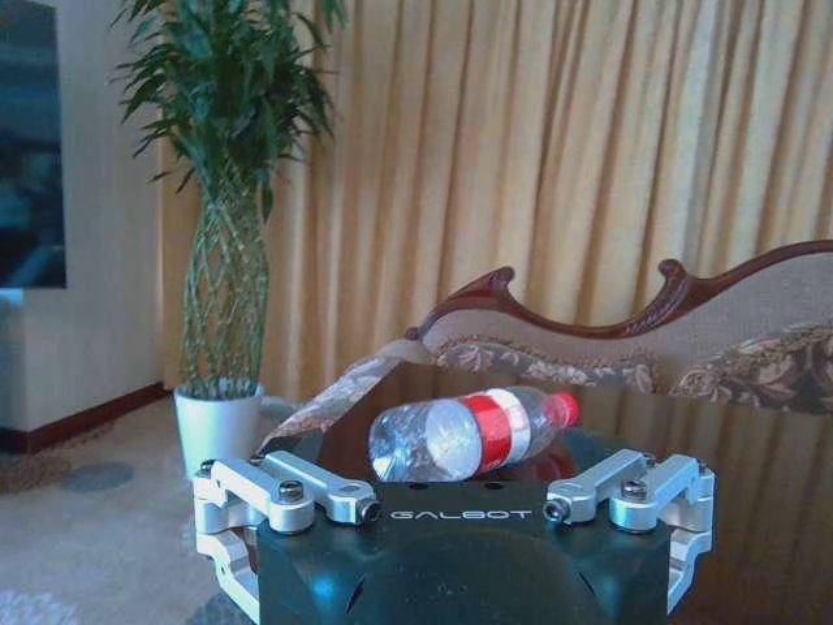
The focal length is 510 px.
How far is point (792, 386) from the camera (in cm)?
143.6
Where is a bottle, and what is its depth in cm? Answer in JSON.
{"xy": [471, 432], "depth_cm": 37.6}
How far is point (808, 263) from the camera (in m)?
1.632
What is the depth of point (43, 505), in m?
1.707
